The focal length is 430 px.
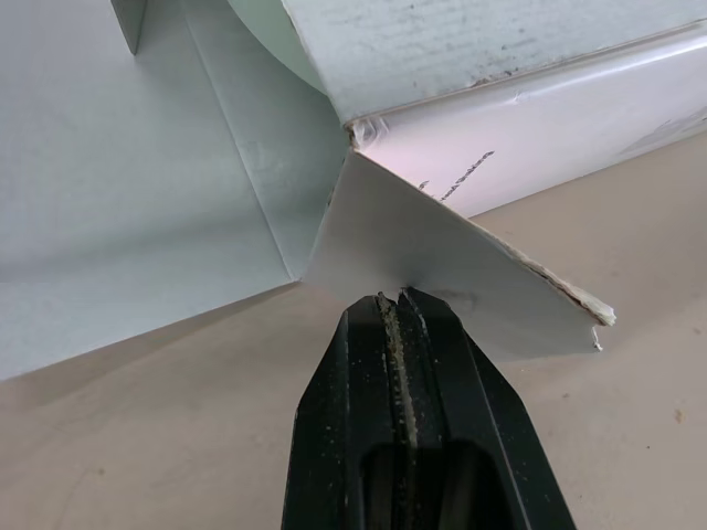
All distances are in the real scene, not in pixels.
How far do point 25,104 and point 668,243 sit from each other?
0.788 feet

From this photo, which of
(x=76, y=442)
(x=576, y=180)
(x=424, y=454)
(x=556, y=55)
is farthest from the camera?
(x=576, y=180)

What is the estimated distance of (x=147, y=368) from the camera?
0.123 metres

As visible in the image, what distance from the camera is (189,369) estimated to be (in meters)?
0.126

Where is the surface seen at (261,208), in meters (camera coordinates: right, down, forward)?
(-0.031, -0.020, 0.142)

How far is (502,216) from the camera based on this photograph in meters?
0.162

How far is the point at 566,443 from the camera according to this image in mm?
141

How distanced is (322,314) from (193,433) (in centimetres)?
5.0

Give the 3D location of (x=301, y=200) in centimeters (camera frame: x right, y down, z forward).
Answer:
(-1.9, -2.3, 14.5)

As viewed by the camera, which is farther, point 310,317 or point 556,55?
point 310,317

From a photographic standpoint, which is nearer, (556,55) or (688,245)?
(556,55)

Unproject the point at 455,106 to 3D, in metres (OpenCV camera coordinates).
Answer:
(0.016, -0.026, 0.070)

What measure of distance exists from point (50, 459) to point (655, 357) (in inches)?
7.73

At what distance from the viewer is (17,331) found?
11.8cm

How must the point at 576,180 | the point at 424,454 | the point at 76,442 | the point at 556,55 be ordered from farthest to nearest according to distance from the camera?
the point at 576,180 > the point at 76,442 > the point at 556,55 > the point at 424,454

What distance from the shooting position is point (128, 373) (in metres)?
0.122

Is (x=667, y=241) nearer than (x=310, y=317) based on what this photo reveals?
No

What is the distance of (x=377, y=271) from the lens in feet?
0.329

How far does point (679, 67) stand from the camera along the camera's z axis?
9.5 centimetres

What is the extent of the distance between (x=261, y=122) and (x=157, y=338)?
8.0 cm

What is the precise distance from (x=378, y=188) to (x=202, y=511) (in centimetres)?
10.2

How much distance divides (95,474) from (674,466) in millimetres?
181

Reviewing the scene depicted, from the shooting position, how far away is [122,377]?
0.121m
